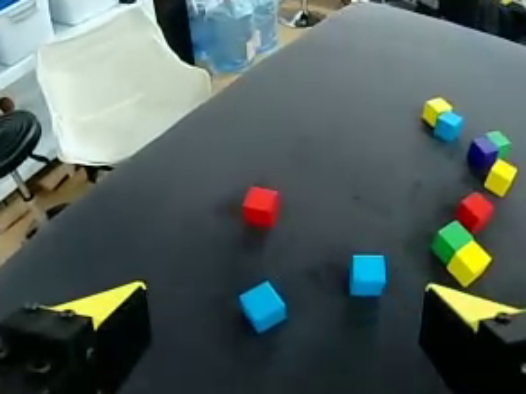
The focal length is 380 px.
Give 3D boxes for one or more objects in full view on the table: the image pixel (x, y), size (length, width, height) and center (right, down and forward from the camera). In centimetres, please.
1. blue cube: [262, 304]; [3.4, 3.2, 2.9]; [-0.1, 10.5, 33.6] cm
2. blue cube: [368, 272]; [3.4, 2.9, 2.9]; [9.7, 8.1, 34.9] cm
3. yellow cube: [471, 259]; [3.4, 3.4, 2.9]; [20.9, 7.7, 34.5] cm
4. green cube: [453, 238]; [3.7, 2.6, 2.9]; [19.4, 5.6, 36.5] cm
5. red cube: [262, 205]; [3.4, 2.9, 3.0]; [-0.1, 1.7, 41.4] cm

